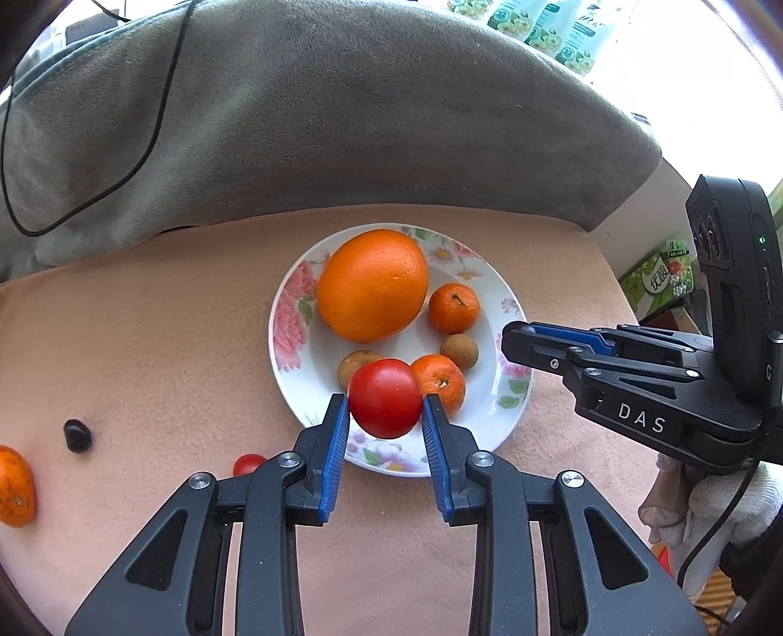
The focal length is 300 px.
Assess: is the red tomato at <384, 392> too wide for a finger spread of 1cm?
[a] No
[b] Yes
[b]
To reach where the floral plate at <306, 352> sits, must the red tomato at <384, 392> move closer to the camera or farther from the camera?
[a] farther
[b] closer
[a]
